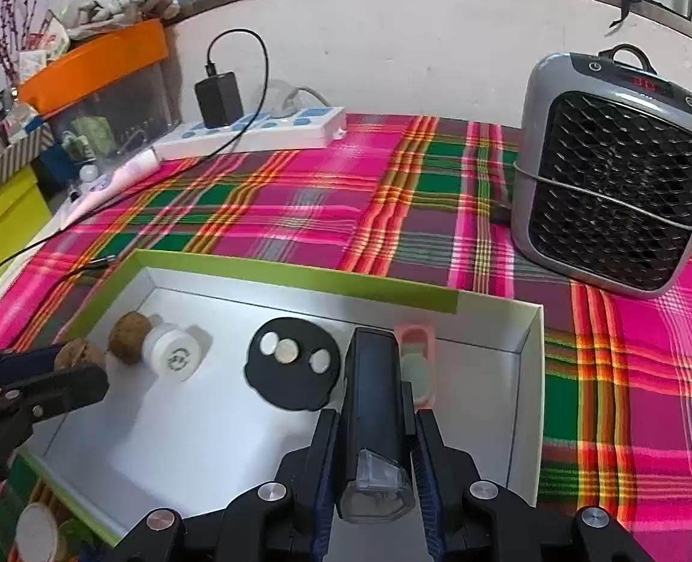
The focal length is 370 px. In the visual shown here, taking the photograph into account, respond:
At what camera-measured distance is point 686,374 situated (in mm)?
137

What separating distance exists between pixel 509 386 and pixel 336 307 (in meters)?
0.093

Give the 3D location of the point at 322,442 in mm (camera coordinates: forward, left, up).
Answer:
(94, 7, -44)

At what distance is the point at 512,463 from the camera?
12.3 cm

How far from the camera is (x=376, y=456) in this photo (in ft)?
0.293

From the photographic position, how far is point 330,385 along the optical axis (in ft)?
0.497

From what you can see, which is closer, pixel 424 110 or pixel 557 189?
pixel 557 189

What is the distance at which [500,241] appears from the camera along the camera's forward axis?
0.228 metres

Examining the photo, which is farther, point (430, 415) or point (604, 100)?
point (604, 100)

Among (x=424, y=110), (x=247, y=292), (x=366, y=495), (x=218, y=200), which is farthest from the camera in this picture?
(x=424, y=110)

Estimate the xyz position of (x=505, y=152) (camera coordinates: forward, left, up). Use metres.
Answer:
(0.340, -0.160, 0.137)

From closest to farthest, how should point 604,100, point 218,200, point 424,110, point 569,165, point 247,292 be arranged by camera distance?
point 604,100, point 569,165, point 247,292, point 218,200, point 424,110

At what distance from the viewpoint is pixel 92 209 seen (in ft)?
1.208

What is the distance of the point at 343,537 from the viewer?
0.115 metres

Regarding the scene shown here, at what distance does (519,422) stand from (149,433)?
0.573 feet

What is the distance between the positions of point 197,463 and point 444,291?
0.136 metres

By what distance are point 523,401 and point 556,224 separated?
101 millimetres

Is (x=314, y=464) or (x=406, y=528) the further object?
(x=406, y=528)

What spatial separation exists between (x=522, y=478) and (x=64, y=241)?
462mm

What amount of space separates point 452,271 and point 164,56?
22.85 inches

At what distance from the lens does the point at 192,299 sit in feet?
0.728

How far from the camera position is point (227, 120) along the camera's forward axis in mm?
410

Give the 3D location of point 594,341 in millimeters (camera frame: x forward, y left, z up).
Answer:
(163, -132, -29)
